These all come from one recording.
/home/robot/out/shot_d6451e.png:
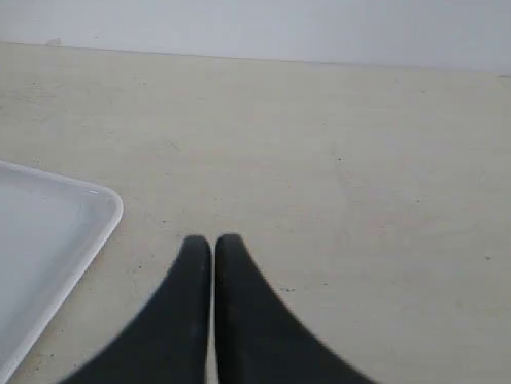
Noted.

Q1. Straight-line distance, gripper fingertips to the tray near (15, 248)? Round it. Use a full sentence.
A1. The separation between the fingertips and the tray near (15, 248) measures 29 cm.

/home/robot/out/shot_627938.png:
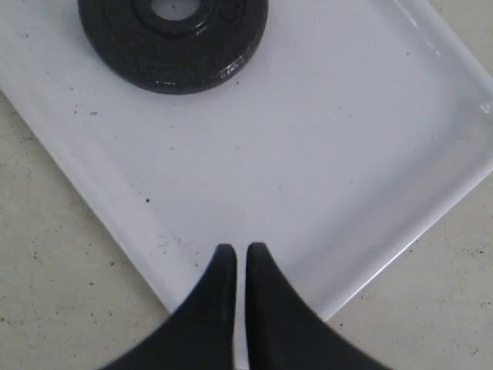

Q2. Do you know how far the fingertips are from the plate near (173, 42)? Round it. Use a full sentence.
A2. The gap between the jaw tips and the plate near (173, 42) is about 12 cm.

